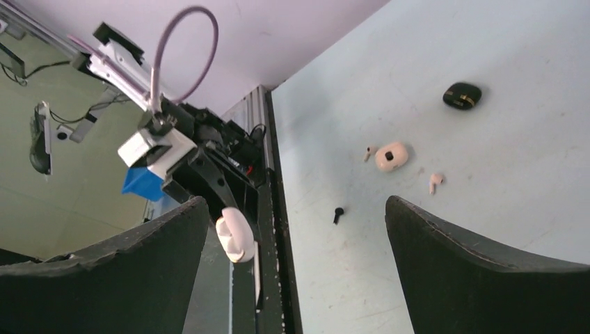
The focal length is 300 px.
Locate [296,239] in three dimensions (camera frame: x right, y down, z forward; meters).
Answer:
(-0.003, 0.135, 0.565)

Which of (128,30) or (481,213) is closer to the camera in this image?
(481,213)

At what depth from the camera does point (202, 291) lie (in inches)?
25.73

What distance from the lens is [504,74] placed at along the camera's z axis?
18.28 inches

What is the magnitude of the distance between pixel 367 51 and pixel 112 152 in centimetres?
153.8

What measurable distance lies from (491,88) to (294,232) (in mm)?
411

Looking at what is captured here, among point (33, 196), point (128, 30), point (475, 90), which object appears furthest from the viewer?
point (33, 196)

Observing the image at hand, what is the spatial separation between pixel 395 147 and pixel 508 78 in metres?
0.197

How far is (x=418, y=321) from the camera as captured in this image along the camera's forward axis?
0.111m

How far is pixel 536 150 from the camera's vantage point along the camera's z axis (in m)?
0.384

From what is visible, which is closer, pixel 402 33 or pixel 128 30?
pixel 402 33

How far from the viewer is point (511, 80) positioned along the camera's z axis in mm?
453

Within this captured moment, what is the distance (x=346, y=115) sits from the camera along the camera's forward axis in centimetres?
64.5

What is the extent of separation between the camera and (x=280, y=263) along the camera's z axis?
561 mm

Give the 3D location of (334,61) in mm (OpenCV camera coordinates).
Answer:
(95, -274, 775)

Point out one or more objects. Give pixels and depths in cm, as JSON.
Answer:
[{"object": "black earbud", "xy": [338, 214], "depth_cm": 52.4}]

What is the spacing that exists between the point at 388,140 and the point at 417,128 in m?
0.054

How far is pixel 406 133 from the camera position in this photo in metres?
0.525
